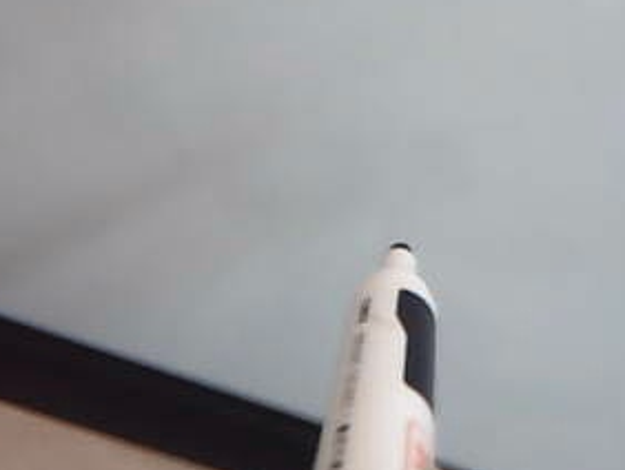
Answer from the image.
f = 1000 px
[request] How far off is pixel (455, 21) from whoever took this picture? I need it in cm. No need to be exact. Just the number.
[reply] 30
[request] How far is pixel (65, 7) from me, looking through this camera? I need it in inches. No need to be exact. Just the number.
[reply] 13
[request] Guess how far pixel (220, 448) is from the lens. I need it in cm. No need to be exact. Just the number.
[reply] 40
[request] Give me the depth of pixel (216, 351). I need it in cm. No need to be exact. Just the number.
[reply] 39
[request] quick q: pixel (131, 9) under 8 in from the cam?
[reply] No
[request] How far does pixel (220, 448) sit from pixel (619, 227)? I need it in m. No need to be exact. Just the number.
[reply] 0.17
